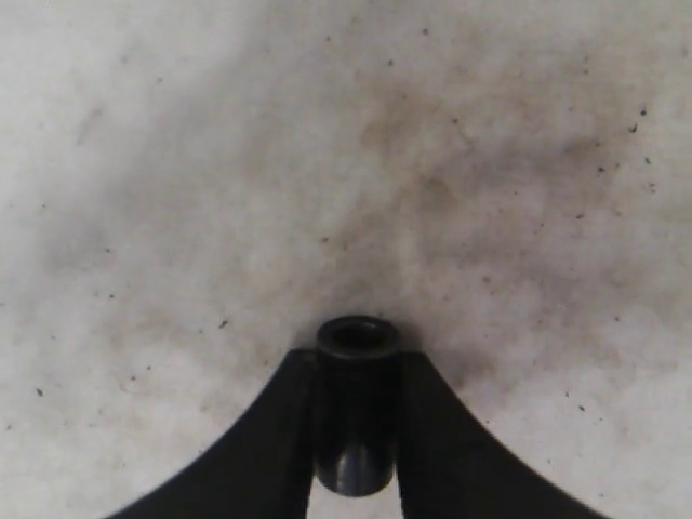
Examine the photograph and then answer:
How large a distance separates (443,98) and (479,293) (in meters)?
0.043

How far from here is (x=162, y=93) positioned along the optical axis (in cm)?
10.1

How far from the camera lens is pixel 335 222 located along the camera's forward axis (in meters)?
0.111

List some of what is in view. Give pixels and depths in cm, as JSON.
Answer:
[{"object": "black sleeve", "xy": [357, 406], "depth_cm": 10.4}]

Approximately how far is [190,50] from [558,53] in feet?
0.225

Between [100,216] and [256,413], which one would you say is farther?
[100,216]

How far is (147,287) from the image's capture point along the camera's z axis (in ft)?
0.375

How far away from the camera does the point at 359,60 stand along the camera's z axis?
100 mm

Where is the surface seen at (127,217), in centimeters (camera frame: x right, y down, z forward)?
(-4.5, -0.4, 10.9)

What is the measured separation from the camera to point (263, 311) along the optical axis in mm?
117

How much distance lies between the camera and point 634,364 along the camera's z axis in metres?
0.126

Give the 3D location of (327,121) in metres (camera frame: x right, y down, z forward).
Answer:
(-0.004, -0.022, 0.104)

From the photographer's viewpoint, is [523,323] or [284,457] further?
[523,323]

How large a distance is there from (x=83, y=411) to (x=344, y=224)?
0.075 meters

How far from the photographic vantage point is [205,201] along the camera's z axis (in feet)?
0.356

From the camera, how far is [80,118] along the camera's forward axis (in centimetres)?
10.2

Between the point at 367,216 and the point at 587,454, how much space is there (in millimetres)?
85

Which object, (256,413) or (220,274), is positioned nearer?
(256,413)
